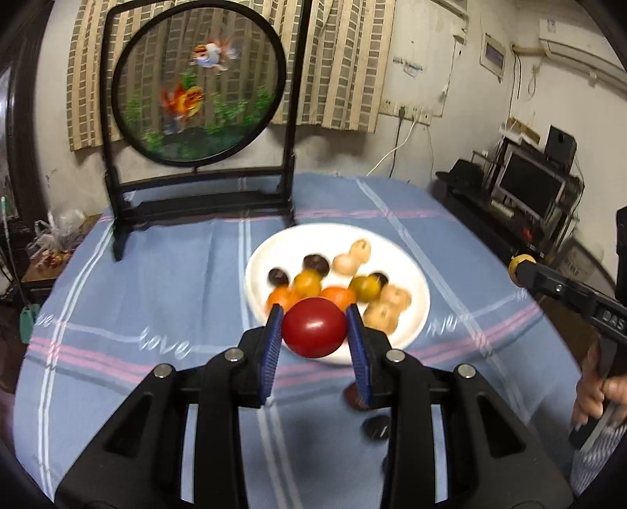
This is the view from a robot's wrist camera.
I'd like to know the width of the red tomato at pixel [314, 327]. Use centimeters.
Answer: 3.1 cm
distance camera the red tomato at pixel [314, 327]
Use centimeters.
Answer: 10.5 cm
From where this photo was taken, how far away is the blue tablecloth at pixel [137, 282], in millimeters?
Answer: 292 mm
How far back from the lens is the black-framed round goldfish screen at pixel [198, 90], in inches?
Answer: 11.4 in
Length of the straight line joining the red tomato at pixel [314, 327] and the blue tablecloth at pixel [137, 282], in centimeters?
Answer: 32.7 cm
